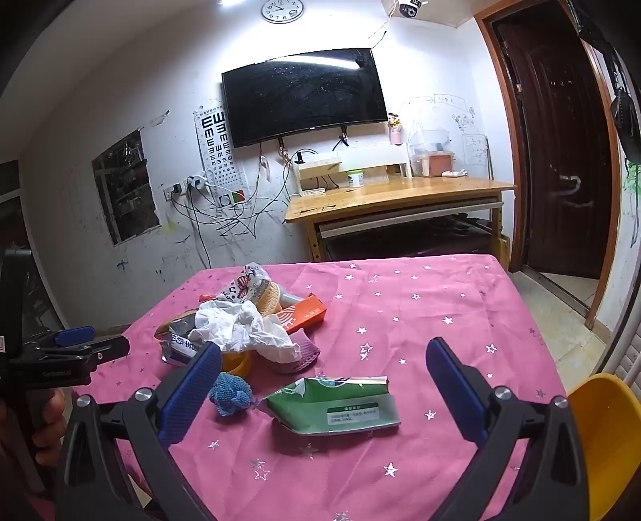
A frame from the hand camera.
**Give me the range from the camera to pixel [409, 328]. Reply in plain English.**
0.23 m.

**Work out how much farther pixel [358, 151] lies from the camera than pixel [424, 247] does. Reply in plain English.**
About 0.32 m further away.

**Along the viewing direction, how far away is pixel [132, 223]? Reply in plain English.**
About 1.44 m from the camera.

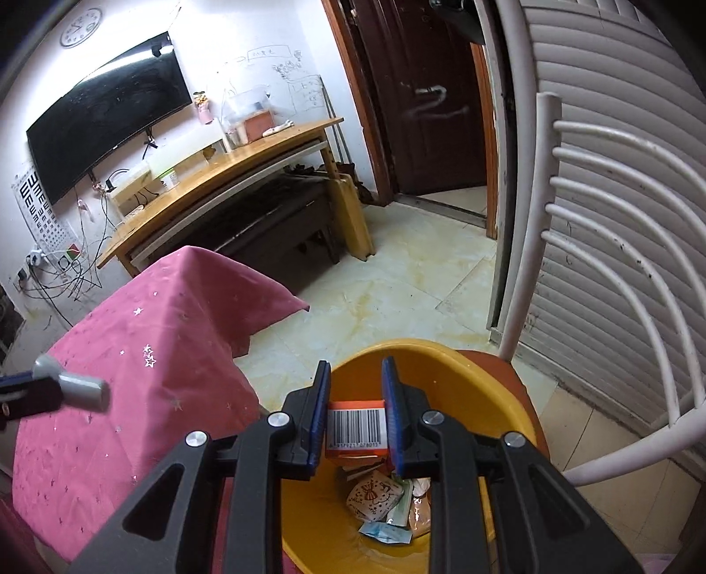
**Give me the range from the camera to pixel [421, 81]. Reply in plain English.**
1.23 m.

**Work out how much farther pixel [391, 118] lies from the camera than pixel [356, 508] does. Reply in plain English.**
About 1.11 m further away.

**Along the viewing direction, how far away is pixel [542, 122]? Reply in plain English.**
About 0.20 m from the camera.

